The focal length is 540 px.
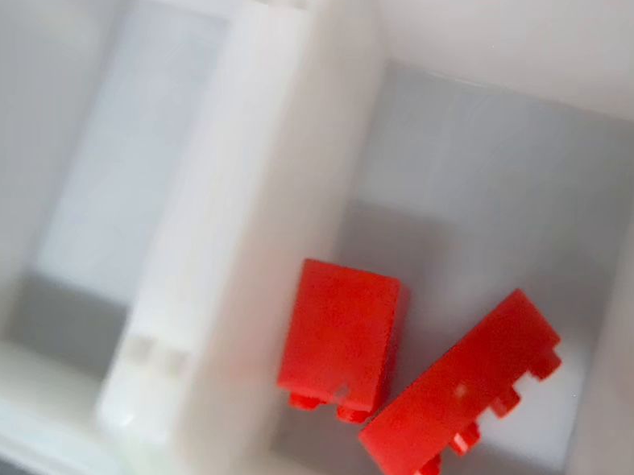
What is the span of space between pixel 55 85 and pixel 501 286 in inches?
7.35

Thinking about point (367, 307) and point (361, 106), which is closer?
point (367, 307)

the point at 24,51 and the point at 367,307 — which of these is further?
the point at 24,51

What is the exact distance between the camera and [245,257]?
0.451 feet

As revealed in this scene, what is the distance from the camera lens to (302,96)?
0.470ft

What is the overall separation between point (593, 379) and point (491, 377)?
4.3cm

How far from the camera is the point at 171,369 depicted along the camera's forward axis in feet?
0.43

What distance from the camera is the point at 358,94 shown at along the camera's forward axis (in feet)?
0.60

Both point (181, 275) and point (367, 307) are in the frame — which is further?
point (367, 307)

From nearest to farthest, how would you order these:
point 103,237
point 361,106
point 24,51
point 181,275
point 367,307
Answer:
point 181,275, point 367,307, point 361,106, point 24,51, point 103,237

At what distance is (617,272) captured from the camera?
0.562ft

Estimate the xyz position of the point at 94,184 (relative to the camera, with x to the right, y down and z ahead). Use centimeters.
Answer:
(-8.9, -2.0, 24.0)

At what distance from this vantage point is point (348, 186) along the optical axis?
0.20m

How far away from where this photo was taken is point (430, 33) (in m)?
0.18

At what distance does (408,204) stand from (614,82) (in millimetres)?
79

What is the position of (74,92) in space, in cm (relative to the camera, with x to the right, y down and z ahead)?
(-9.7, -5.5, 23.9)

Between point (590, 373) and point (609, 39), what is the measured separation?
9.9 centimetres

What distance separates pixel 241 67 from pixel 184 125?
0.10m

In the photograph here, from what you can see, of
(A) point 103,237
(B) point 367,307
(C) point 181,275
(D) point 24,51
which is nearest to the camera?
(C) point 181,275

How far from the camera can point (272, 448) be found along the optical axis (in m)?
0.20

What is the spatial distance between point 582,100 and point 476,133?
0.126ft

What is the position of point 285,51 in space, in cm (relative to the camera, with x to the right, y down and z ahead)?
(-0.7, -4.3, 13.6)

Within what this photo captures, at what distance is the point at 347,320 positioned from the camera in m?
0.17
